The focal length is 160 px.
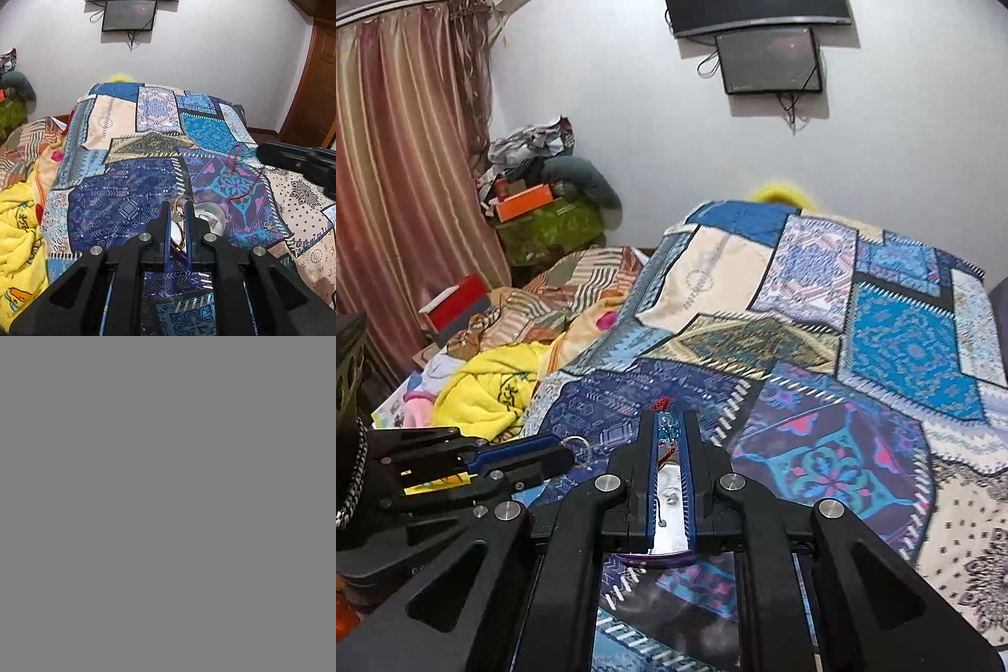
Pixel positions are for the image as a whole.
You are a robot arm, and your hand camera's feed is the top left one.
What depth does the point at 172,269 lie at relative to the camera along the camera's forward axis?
17.9cm

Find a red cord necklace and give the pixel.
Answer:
(235, 161)

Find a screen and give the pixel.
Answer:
[129, 14]

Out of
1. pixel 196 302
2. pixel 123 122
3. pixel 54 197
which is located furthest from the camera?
pixel 123 122

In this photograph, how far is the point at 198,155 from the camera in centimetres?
34.6

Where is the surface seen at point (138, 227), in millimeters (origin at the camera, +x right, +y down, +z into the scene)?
(-44, 86, 217)

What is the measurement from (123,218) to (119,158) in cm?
14.5

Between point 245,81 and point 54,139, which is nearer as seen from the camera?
point 54,139

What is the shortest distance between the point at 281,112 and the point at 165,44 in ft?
5.83

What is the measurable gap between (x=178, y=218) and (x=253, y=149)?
0.50 meters

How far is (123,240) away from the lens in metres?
0.20

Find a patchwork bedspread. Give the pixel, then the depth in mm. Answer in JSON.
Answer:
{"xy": [132, 186], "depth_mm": 263}

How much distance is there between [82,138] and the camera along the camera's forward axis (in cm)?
41.8

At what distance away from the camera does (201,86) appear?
135.9 cm

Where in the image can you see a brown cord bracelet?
(181, 239)

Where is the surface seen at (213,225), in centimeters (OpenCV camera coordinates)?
(6.5, 8.4, 21.2)

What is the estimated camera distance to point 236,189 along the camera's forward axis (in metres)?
0.28

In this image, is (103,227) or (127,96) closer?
(103,227)

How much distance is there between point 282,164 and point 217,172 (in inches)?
8.55

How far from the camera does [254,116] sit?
1704 mm

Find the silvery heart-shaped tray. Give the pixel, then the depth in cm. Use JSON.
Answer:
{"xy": [212, 212], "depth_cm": 23.3}

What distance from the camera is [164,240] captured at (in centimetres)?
7.9

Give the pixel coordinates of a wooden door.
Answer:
(327, 77)
